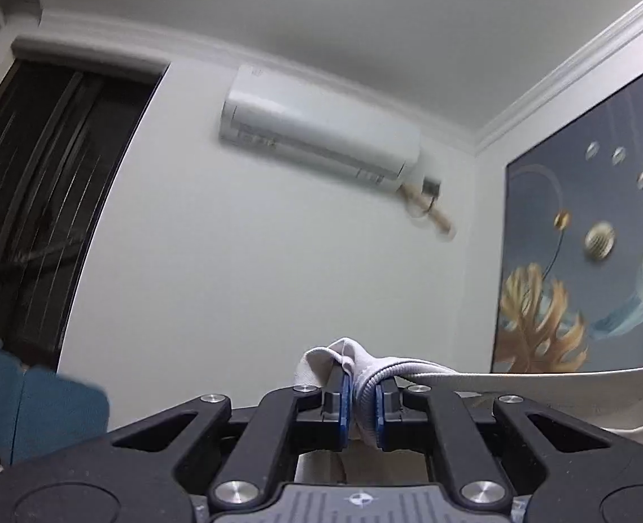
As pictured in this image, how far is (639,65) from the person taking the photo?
3.106 ft

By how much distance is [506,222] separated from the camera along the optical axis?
1.543m

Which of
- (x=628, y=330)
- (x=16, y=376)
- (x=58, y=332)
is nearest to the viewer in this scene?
(x=628, y=330)

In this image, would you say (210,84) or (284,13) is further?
(210,84)

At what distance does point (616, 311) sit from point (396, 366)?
1111 millimetres

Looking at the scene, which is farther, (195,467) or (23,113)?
(23,113)

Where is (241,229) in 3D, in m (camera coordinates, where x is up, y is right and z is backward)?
(0.125, -0.313, -1.623)

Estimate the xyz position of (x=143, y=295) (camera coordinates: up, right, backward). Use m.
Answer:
(-0.126, -0.675, -1.488)

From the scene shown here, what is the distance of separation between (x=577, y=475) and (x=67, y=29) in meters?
2.287

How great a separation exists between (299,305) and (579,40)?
4.839 feet

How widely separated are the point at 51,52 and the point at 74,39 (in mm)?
170

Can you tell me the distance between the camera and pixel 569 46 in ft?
3.968

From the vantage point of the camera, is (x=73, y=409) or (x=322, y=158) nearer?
(x=73, y=409)

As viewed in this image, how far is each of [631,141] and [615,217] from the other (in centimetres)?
24.8

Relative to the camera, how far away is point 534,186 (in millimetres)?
1420

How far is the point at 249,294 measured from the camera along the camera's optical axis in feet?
5.183

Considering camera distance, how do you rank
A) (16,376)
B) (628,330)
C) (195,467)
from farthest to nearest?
(16,376) → (628,330) → (195,467)

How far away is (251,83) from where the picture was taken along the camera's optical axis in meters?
1.470

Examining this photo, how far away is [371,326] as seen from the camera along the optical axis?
1.664 meters

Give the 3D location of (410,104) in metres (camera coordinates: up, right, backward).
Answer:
(0.723, 0.395, -1.812)

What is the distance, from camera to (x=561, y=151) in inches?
51.10

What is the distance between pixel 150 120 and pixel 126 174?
0.854 feet

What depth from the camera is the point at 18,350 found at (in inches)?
54.64
